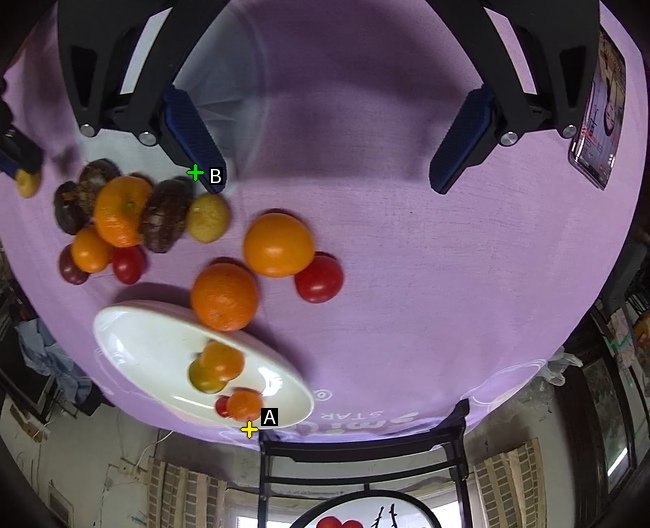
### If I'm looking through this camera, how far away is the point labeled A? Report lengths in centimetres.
It's 36.8 centimetres away.

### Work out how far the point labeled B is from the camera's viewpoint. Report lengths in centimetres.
Roughly 8.7 centimetres from the viewpoint.

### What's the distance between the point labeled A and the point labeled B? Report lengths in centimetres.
It comes to 45.6 centimetres.

